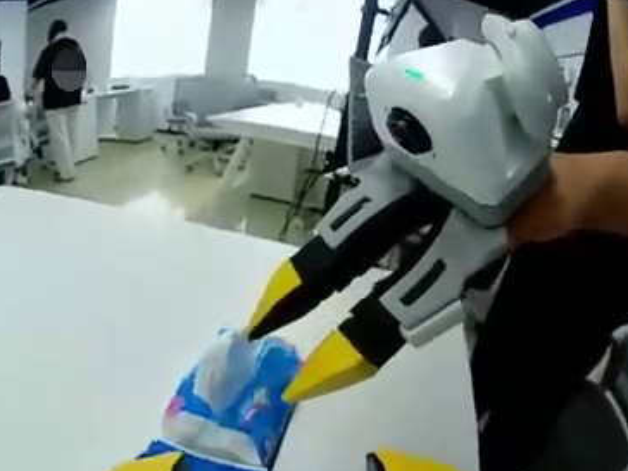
Operator: Please identify which of the spot at pixel (109, 163) and the spot at pixel (147, 16) is nearest the camera.
1. the spot at pixel (147, 16) 2. the spot at pixel (109, 163)
Robot: 2
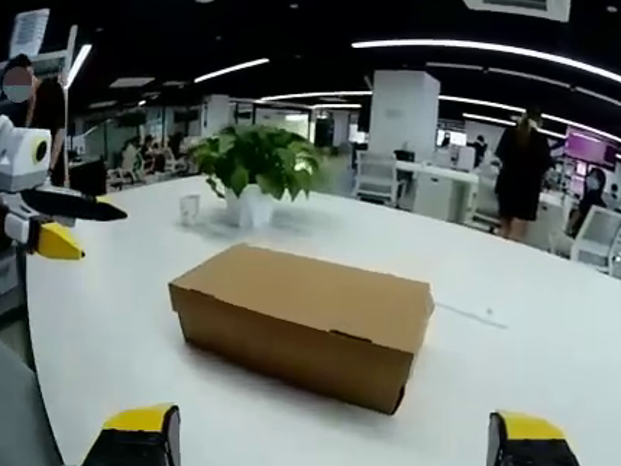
Operator: Please identify which of the box @ (303, 317) and the spot at pixel (385, 175) is nearest the camera.
1. the spot at pixel (385, 175) 2. the box @ (303, 317)
Robot: 2
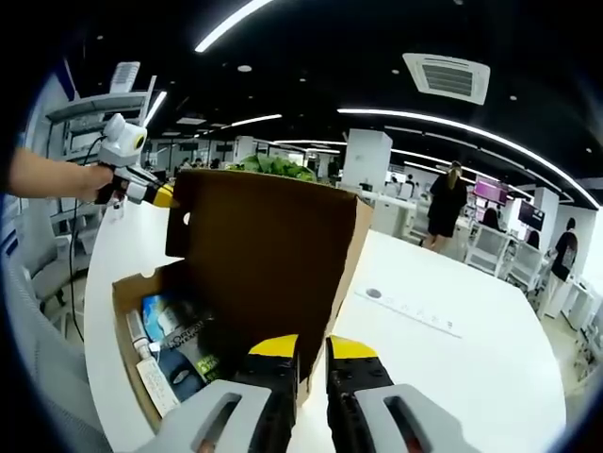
Operator: Please identify which of the packets @ (174, 343) and the spot at pixel (220, 142) is nearest the camera.
1. the spot at pixel (220, 142) 2. the packets @ (174, 343)
Robot: 2
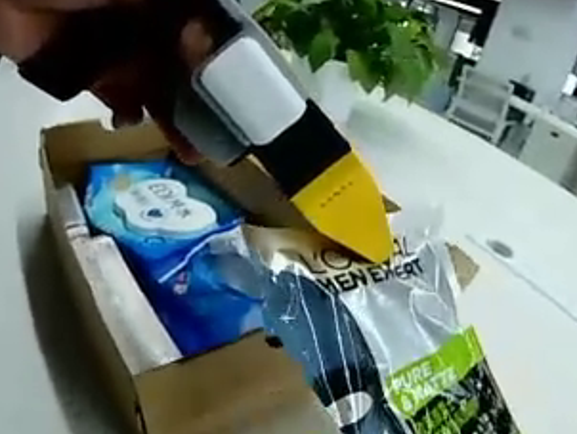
Operator: Please identify which of the potted plant @ (346, 21) and the green label @ (423, 385) is nearest the camera.
1. the potted plant 2. the green label
Robot: 2
